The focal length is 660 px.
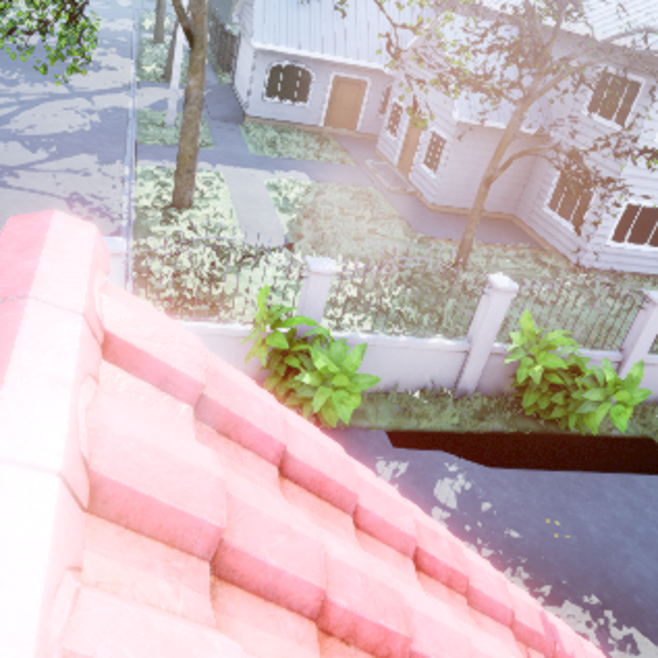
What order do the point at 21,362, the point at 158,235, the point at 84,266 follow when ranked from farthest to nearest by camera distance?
1. the point at 158,235
2. the point at 84,266
3. the point at 21,362

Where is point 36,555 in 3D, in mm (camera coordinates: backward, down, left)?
(-1037, 358, 468)

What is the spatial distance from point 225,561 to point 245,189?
19.2 m

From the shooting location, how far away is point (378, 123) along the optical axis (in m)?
28.2

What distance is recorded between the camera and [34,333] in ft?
4.87

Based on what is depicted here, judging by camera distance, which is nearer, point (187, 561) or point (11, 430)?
point (11, 430)

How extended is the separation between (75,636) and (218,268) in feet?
47.6

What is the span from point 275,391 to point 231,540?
9.39m

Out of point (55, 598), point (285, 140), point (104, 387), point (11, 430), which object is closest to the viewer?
point (55, 598)

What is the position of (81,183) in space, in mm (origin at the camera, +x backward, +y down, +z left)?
(-17920, -4091, 6958)

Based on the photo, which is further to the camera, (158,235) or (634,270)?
(634,270)

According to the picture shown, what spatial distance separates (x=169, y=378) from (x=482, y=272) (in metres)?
16.7

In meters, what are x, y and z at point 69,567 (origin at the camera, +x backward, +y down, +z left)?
(-1.11, 0.40, 0.44)

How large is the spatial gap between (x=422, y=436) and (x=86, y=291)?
10326mm

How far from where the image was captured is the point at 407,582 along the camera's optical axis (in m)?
2.43

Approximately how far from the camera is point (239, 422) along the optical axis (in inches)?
82.3

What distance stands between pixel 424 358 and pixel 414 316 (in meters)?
2.36

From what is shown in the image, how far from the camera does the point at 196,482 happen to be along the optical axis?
1.57 metres

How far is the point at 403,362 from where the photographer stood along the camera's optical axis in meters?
12.1

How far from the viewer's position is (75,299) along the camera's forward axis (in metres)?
1.69

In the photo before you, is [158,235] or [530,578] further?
[158,235]

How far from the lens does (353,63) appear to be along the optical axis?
2609 centimetres

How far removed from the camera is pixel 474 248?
19.6 m
